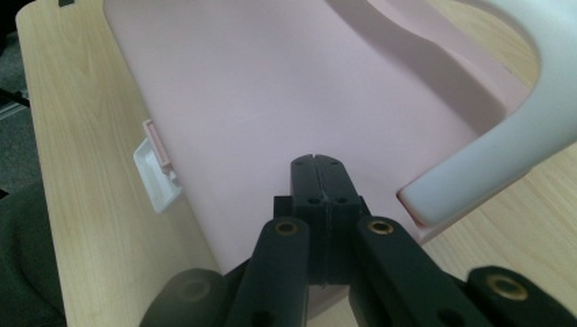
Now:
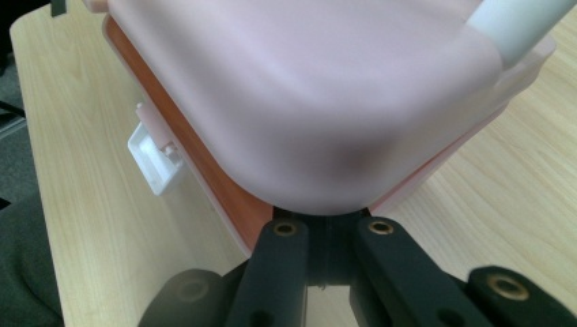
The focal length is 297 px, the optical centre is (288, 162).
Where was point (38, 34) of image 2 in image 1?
[45, 24]
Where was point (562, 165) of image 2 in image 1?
[569, 191]
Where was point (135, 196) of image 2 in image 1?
[141, 198]
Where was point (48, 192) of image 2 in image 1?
[52, 189]
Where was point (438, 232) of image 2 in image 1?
[444, 251]
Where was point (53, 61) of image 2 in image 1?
[60, 53]
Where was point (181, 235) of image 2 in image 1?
[187, 240]
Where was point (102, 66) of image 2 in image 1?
[110, 61]
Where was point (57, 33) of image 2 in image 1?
[65, 23]
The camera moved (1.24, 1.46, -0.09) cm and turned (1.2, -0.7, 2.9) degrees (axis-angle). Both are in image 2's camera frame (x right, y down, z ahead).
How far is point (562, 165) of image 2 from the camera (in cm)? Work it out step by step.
In image 1: (569, 191)
Lens distortion: small
Without the rotation = (569, 191) rotated by (-1.2, 0.7, -2.9) degrees = (578, 183)
Shift in y = 183 - 165 = 18 px
Pixels from centre = 183 - 162 = 21 px
Depth = (focal length × move down - pixels from centre × move ahead) / shift = (297 × 1.46 - 21 × (-0.09)) / 18 = (433.62 - (-1.89)) / 18 = 435.51 / 18 = 24.2 cm
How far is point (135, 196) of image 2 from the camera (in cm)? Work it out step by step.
In image 1: (141, 198)
Lens distortion: small
Without the rotation = (141, 198) rotated by (-1.2, 0.7, -2.9) degrees = (147, 211)
Shift in y = 211 - 196 = 15 px
Pixels from centre = 211 - 162 = 49 px
Depth = (focal length × move down - pixels from centre × move ahead) / shift = (297 × 1.46 - 49 × (-0.09)) / 15 = (433.62 - (-4.41)) / 15 = 438.03 / 15 = 29.2 cm
